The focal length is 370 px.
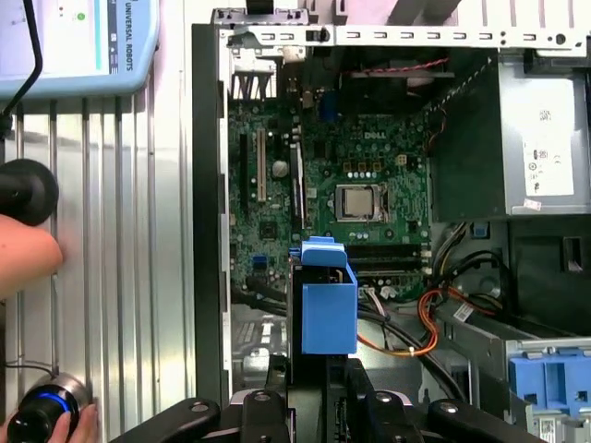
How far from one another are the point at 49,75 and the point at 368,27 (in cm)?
36.5

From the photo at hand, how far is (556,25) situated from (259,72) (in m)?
0.429

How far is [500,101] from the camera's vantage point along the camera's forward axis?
0.311m

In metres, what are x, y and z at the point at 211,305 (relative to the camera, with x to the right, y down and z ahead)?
(-0.064, 0.060, 0.276)

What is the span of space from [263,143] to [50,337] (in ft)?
1.131

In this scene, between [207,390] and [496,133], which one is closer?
[207,390]

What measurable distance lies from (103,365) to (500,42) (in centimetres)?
53.2

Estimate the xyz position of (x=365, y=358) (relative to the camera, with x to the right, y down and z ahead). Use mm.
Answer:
(86, 164, 450)

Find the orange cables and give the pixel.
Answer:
(433,332)

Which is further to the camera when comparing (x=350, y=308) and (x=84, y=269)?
(x=84, y=269)

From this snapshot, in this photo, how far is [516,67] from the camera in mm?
313

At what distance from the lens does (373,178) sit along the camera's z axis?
1.454 feet

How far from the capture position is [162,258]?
1.462 ft

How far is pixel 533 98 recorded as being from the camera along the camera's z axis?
0.312m

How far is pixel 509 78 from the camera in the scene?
31.2 centimetres

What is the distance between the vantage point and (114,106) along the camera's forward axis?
0.449 meters

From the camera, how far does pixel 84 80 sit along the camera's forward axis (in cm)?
41.2

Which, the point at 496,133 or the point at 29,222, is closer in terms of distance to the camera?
the point at 496,133
